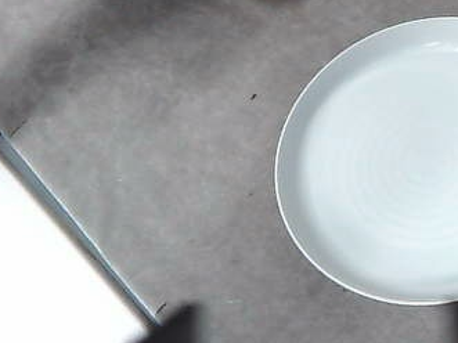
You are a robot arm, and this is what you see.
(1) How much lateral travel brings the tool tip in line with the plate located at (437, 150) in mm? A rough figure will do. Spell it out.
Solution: Seventy millimetres right.
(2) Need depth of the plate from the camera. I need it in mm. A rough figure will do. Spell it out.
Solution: Three hundred seventy-seven millimetres.
